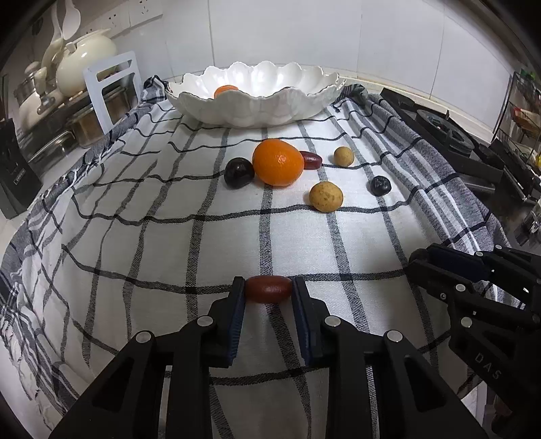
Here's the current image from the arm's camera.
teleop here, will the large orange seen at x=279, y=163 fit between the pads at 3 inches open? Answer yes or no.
Yes.
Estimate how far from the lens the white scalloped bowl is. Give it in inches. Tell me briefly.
Roughly 7.4 inches from the viewpoint.
